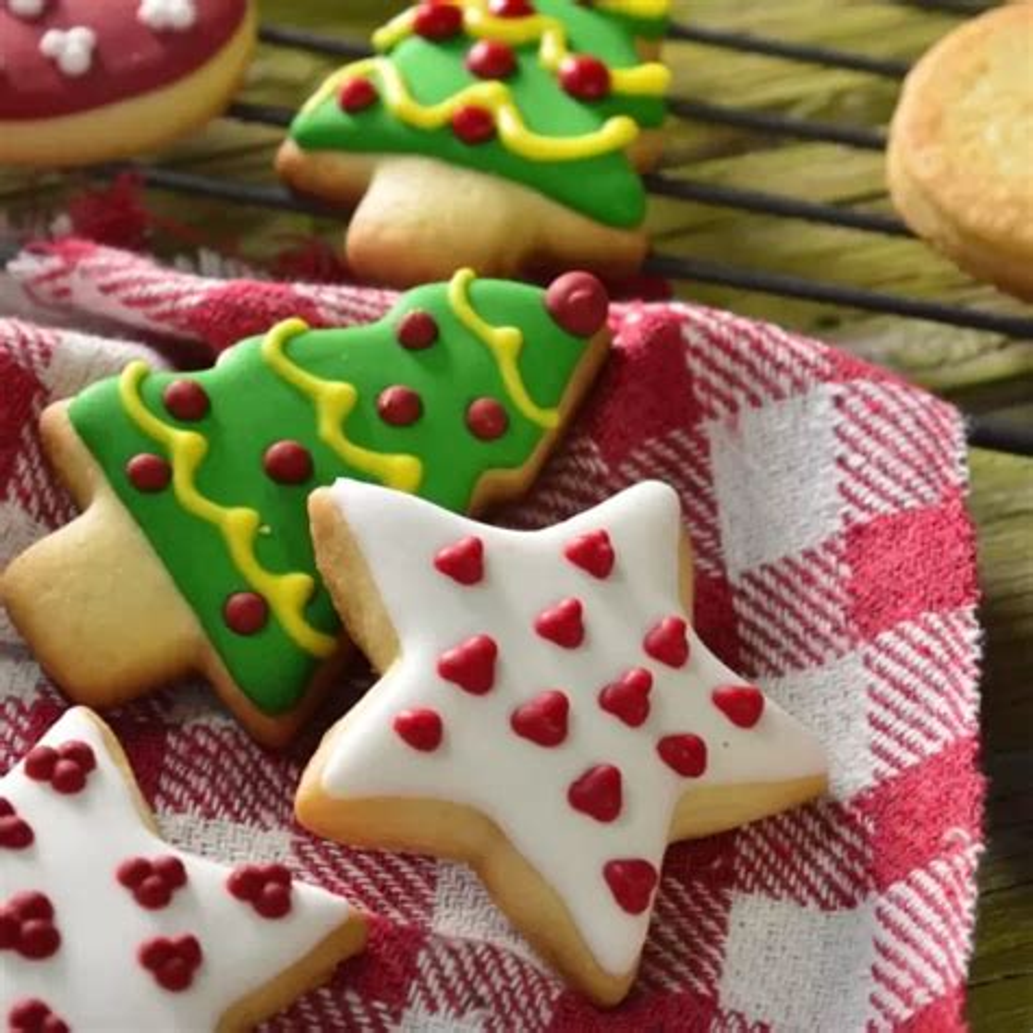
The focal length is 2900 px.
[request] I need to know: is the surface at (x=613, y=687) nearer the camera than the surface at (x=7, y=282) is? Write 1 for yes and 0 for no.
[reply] 1
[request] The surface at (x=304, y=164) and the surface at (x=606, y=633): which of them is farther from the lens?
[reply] The surface at (x=304, y=164)
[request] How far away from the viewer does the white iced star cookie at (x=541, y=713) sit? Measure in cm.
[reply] About 39.3cm
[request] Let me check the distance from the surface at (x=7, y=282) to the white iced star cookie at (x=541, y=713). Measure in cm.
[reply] About 12.7cm
